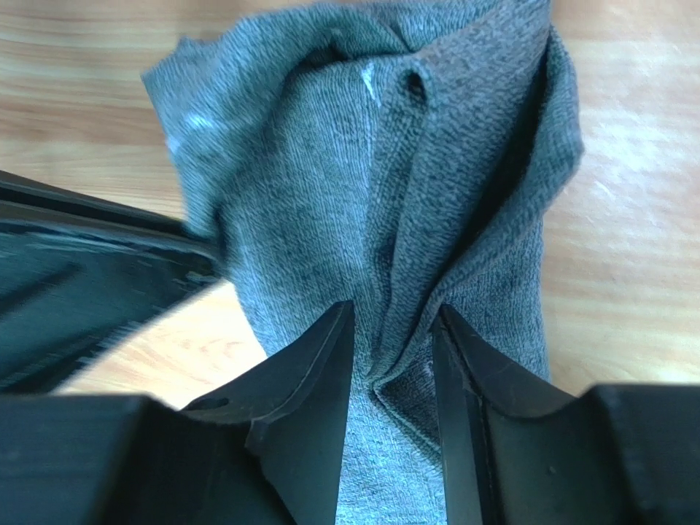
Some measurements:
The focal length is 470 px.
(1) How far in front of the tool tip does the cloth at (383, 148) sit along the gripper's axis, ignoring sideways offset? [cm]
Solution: ~1.5 cm
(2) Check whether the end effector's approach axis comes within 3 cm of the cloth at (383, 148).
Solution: no
